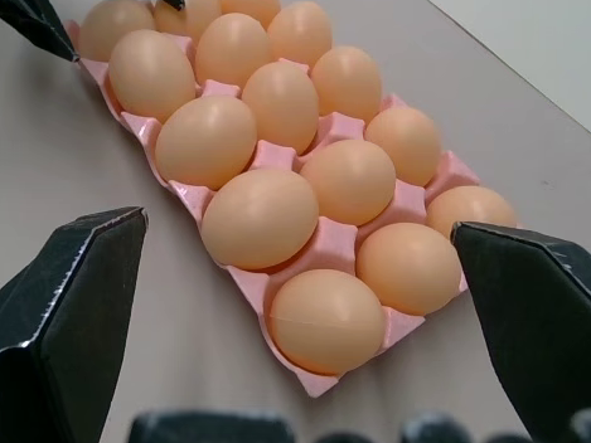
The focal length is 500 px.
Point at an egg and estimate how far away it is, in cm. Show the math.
Location: (327, 325)
Edges: (277, 346), (375, 297)
Span in pixels = √((375 − 277)² + (346 − 297)²) = 110 px
True span ≈ 4.0 cm
Distance from the camera = focal length × true span / span in pixels = 500 × 4.0 / 110 = 18.2 cm
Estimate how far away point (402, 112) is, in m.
0.240
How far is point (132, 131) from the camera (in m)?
0.224
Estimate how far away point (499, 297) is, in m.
0.085
